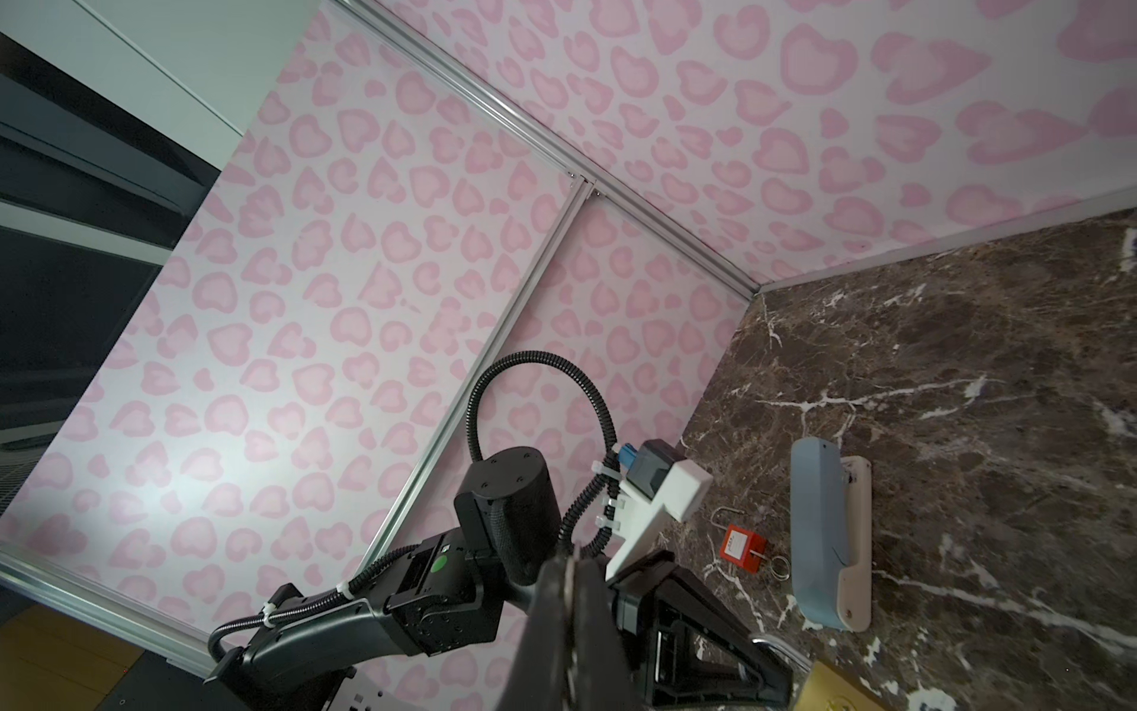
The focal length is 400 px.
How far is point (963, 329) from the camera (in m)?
0.38
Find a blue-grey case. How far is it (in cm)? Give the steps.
Position in the image: (825, 541)
Edges: (790, 534), (871, 534)
Size in the image = 871 − 790 = 81 px
Physical size ≈ 7.0 cm
Distance from the camera = focal length × physical size ÷ size in the image = 400 × 7.0 ÷ 81 = 34.6 cm
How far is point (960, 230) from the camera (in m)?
0.45
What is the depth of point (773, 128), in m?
0.48
